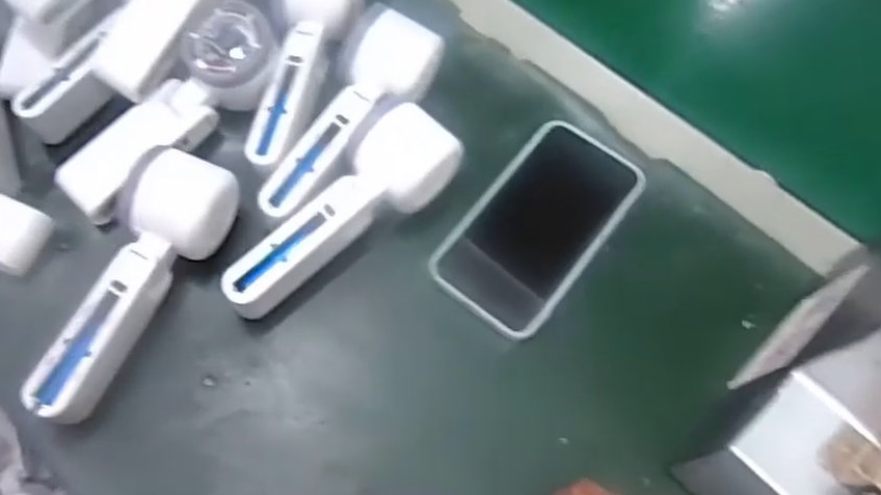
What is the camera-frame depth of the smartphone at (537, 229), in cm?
44.7
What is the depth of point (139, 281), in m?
0.385
